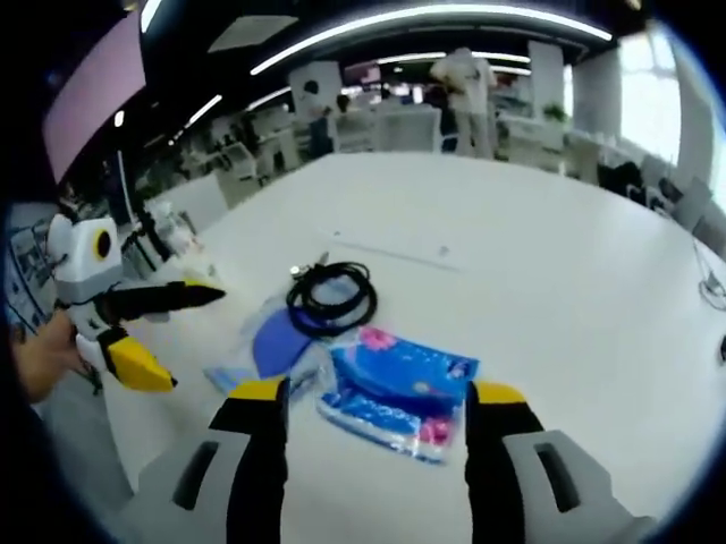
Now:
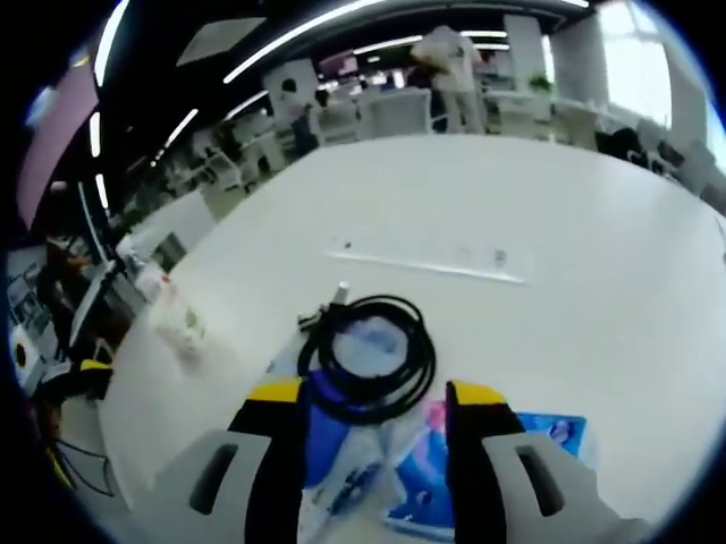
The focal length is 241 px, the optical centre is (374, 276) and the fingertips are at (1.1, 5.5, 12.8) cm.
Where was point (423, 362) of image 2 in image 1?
[363, 298]
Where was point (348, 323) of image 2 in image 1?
[325, 278]
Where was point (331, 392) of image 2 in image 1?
[306, 319]
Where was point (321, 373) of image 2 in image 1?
[302, 307]
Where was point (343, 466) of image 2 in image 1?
[302, 364]
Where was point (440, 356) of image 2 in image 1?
[381, 304]
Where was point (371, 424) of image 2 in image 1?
[325, 336]
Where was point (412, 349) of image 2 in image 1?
[360, 293]
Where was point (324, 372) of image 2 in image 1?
[304, 306]
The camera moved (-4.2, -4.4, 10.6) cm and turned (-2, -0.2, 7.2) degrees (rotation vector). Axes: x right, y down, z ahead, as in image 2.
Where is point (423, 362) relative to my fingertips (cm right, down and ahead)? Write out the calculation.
Same point in image 1: (363, 298)
Lens distortion: too large to triangulate
Estimated depth ~ 16.0 cm
Right of the camera ~ 3.4 cm
Down from the camera ~ 6.1 cm
Offset = (right, down, depth) - fingertips = (3.4, 6.1, 16.0) - (1.1, 5.5, 12.8) = (2.3, 0.6, 3.2) cm
Between the fingers? no
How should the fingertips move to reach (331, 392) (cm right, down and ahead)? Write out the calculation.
Same point in image 1: (306, 319)
Lens distortion: too large to triangulate
Estimated depth ~ 17.4 cm
Right of the camera ~ -3.4 cm
Down from the camera ~ 9.3 cm
Offset = (right, down, depth) - fingertips = (-3.4, 9.3, 17.4) - (1.1, 5.5, 12.8) = (-4.5, 3.8, 4.6) cm
Between the fingers? no
